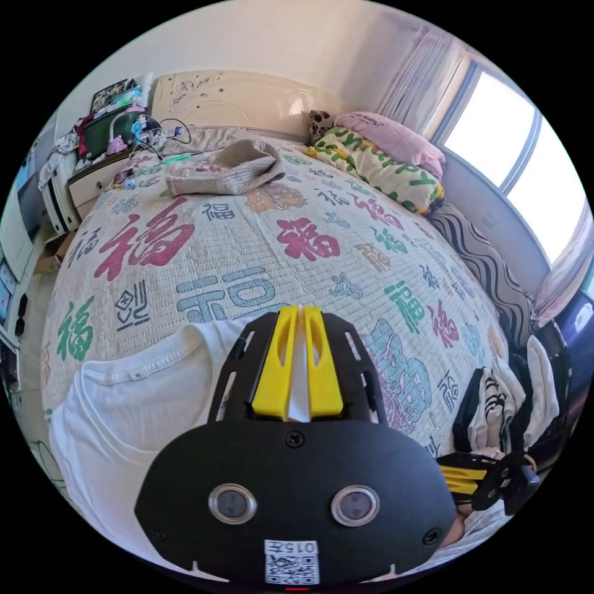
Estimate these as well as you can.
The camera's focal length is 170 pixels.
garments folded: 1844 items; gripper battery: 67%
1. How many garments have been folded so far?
1844 items
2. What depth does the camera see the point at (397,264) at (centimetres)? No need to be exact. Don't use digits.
Forty-one centimetres.
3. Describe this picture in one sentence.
A fisheye view from a black and yellow gripper shows a white T-shirt on a bed with a patterned bedspread, with pillows, a cluttered bedside table and a bright window around it.
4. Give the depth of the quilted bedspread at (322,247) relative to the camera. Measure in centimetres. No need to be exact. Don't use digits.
Thirty-six centimetres.
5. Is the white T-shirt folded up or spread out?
Mostly spread out
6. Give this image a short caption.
Gripper over a T-shirt on a bed
